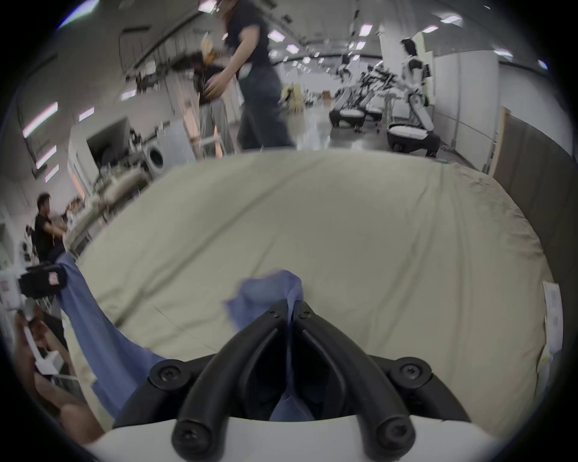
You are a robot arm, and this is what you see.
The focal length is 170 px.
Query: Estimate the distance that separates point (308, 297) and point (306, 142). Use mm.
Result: About 2816 mm apart.
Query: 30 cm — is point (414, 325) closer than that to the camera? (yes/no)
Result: yes
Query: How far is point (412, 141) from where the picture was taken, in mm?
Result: Its depth is about 1497 mm.
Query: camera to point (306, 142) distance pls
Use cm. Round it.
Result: 256 cm.
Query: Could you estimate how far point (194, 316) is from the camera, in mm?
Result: Estimated at 221 mm.
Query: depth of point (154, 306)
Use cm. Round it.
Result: Point (154, 306) sits about 24 cm away.
